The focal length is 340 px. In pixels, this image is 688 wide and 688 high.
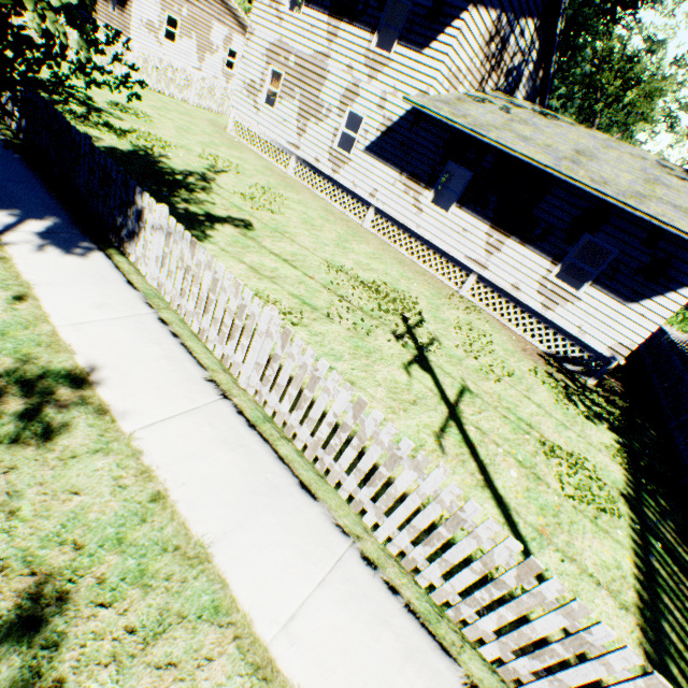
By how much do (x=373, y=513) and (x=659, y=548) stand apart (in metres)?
5.67

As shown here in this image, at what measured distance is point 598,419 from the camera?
355 inches

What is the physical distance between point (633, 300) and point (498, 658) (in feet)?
34.1

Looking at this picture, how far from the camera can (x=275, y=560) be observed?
3.08m

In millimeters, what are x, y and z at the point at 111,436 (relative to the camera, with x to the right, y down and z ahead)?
(-2237, 894, 3307)

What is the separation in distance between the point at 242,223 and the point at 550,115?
43.7 feet

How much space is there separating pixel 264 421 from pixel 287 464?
0.62 metres

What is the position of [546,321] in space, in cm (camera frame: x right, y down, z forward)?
(670, -73, 1138)

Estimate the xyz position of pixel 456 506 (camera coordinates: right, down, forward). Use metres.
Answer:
(1.01, 1.47, 3.11)

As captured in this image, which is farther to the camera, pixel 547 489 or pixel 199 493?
pixel 547 489

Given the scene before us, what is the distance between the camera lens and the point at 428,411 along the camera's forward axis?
19.9 ft

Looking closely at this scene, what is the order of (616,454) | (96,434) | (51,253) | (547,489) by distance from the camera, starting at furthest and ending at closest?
(616,454) > (547,489) > (51,253) > (96,434)

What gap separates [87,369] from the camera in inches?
148

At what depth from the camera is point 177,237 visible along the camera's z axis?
4.75 meters

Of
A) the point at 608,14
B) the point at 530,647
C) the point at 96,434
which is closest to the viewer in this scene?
the point at 96,434

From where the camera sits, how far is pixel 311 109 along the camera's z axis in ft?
48.6

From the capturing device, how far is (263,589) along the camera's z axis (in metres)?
2.87

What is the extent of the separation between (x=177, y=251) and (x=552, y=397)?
9.14 m

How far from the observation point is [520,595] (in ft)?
9.46

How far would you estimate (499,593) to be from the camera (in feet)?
9.82

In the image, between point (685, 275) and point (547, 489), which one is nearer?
point (547, 489)

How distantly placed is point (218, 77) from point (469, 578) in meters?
36.6

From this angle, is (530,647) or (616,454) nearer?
(530,647)
